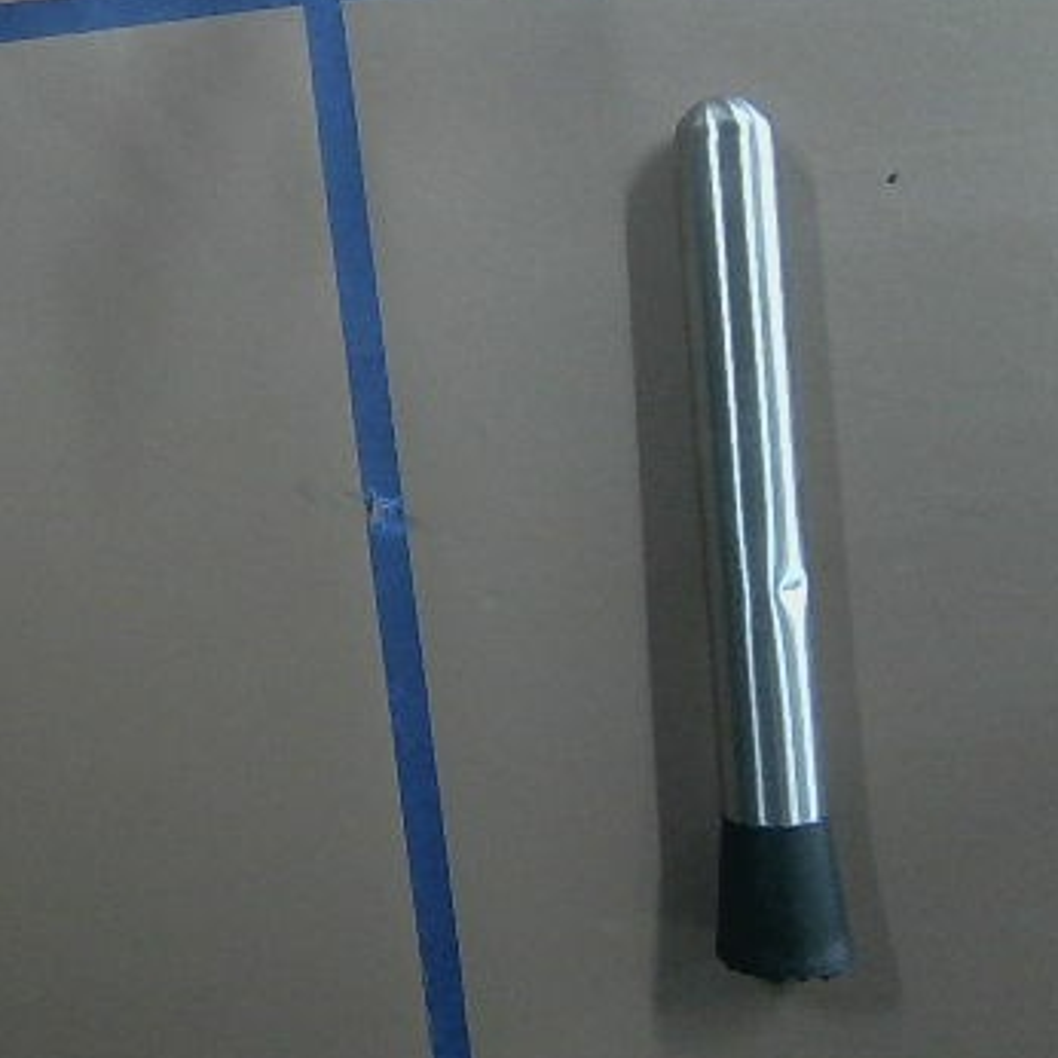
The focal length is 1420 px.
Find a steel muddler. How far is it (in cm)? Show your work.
Position in the image: (756, 533)
Opposite edges: (738, 100), (784, 983)
Span in pixels = √((784 − 738)² + (983 − 100)²) = 884 px
Actual span ≈ 21.2 cm
Distance = focal length × actual span / span in pixels = 1420 × 21.2 / 884 = 34.1 cm
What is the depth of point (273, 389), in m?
0.358
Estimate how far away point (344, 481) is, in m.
0.357
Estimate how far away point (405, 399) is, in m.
0.357
